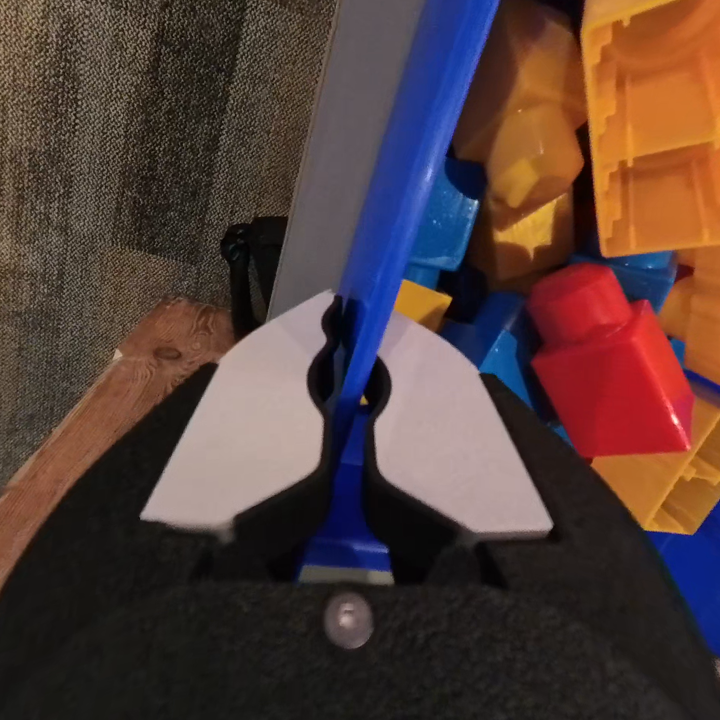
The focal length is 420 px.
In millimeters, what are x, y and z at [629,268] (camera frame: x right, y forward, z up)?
(88, 136, 31)

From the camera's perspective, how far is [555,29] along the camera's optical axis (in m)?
0.110

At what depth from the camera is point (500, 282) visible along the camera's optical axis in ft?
0.487

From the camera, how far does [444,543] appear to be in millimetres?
68

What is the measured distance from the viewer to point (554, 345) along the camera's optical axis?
0.136 metres

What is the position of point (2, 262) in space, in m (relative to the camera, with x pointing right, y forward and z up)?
(-0.712, 0.811, 0.200)

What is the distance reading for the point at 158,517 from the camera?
2.57 inches

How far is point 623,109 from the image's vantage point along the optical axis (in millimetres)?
99

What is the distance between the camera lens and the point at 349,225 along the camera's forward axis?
17.1 centimetres

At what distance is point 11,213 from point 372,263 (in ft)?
3.260

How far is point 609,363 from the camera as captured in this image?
129 millimetres

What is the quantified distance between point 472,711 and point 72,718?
4.0 centimetres

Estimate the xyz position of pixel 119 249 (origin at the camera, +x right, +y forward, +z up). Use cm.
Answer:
(-49.3, 83.3, 23.2)

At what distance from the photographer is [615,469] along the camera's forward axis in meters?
0.192

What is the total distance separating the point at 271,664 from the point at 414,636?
1.6cm
